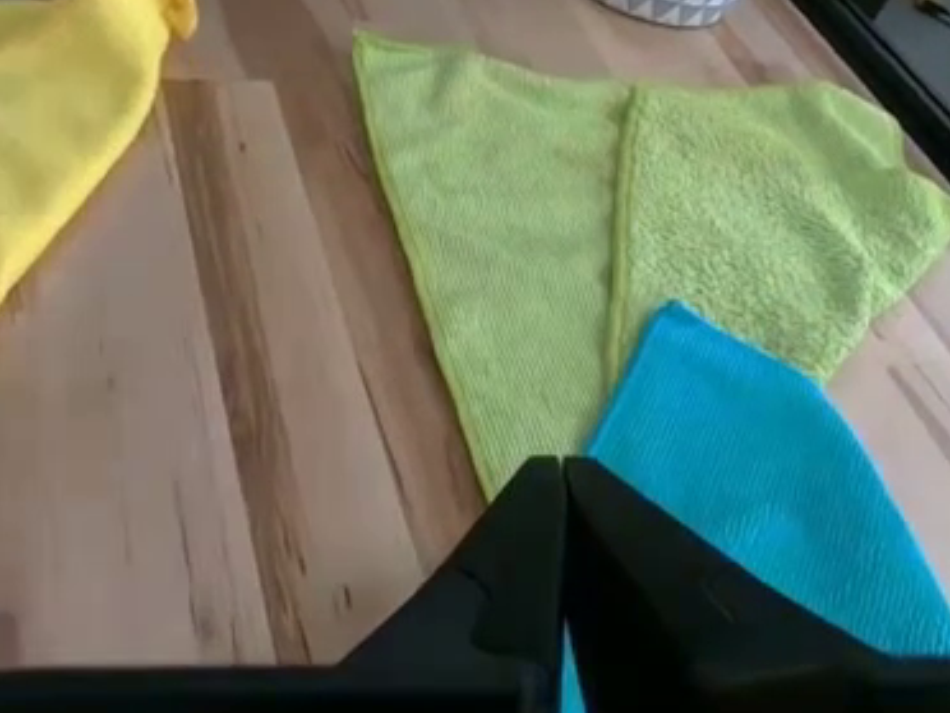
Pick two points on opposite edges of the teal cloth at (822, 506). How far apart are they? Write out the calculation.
True size ≈ 12.4 cm
Edge pixels: (629, 366), (939, 591)
Size in the image = √((939 − 629)² + (591 − 366)²) = 383 px
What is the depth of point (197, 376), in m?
0.259
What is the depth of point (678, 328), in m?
0.319
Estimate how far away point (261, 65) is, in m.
0.359
